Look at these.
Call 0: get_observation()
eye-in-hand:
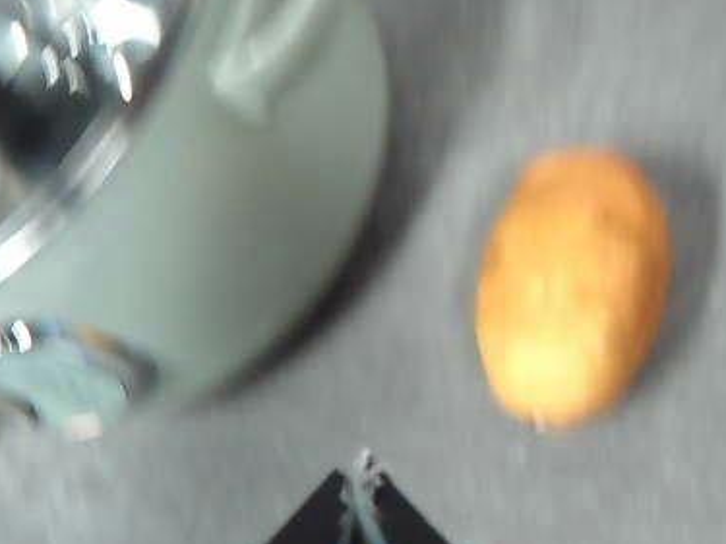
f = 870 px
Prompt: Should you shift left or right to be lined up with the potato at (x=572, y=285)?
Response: Right

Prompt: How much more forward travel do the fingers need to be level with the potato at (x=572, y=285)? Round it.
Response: Approx. 13 cm

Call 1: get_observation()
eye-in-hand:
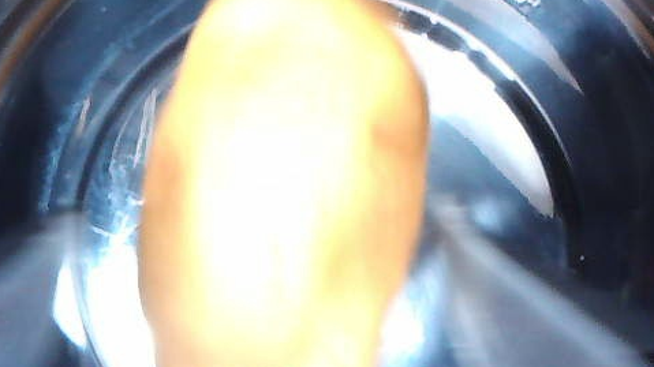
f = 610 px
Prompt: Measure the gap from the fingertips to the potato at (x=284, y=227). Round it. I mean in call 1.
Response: Approx. 5 cm

